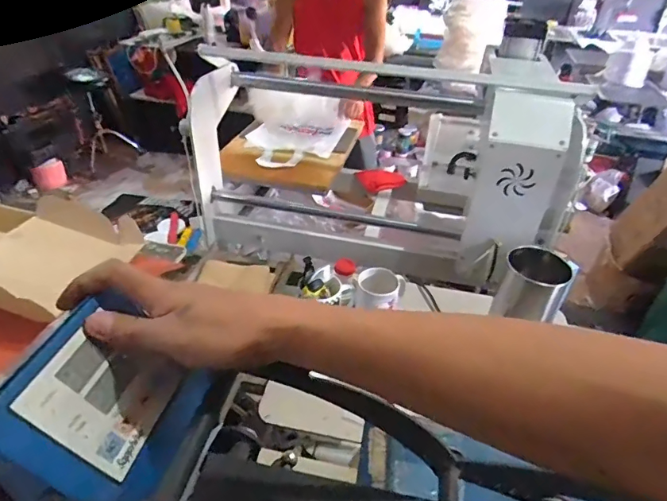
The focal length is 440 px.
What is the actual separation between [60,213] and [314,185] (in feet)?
2.30

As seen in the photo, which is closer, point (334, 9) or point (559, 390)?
point (559, 390)

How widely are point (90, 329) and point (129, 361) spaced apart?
3.5cm

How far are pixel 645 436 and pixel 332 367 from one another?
0.17m

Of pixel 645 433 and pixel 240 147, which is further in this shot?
pixel 240 147

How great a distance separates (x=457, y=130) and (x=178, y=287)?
1.34m

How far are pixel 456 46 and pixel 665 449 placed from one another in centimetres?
271.6

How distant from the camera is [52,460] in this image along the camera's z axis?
25.9 cm

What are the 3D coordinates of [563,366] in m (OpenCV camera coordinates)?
(0.119, 0.060, 0.227)

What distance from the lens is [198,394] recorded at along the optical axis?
1.104ft

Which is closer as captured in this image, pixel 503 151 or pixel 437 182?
pixel 503 151

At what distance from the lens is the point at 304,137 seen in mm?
1524

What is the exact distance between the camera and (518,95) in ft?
3.13

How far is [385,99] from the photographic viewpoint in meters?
1.31

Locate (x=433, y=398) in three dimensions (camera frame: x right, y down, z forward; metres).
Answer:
(0.061, 0.089, 0.267)

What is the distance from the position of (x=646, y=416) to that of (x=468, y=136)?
1302 mm

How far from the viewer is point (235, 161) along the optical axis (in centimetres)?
146.8

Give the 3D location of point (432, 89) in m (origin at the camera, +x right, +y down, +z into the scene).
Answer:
(0.264, -0.428, 1.180)

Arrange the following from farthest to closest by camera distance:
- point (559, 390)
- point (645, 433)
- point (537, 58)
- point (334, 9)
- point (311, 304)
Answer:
point (334, 9) > point (537, 58) > point (311, 304) > point (559, 390) > point (645, 433)

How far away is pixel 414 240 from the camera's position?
1238mm

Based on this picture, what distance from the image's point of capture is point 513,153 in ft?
2.98

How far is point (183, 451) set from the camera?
313 millimetres

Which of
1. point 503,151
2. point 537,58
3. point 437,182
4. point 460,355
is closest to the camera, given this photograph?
point 460,355
